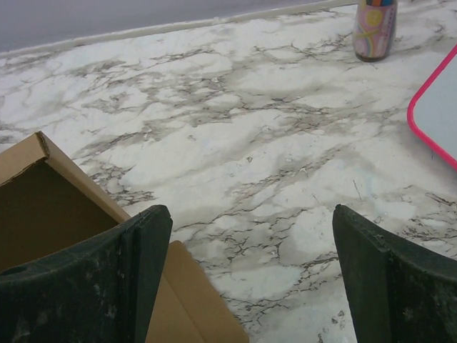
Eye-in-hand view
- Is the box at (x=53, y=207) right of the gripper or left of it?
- left
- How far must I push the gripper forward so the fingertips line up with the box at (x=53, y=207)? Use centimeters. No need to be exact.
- 4 cm
